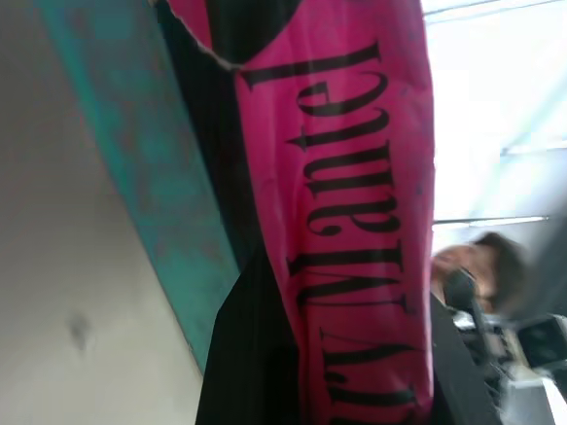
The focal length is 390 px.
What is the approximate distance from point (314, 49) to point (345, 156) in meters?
0.016

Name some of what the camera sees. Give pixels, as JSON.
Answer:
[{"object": "teal book", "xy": [155, 160]}]

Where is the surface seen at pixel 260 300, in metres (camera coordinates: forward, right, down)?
(0.065, -0.004, 0.015)

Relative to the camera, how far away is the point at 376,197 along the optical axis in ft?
0.178

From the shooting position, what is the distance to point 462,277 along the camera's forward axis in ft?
1.014

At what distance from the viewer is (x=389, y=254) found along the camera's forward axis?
54 millimetres

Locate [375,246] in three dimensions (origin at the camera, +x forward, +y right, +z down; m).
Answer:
(0.054, 0.013, 0.005)

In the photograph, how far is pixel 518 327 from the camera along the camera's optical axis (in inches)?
13.13

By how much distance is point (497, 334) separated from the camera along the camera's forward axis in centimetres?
32.5

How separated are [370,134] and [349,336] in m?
0.029

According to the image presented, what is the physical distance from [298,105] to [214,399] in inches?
1.77

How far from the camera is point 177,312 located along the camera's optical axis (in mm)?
134

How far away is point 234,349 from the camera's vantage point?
6.0 centimetres

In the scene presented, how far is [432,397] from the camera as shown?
0.055m

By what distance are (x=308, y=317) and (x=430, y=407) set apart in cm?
2.2
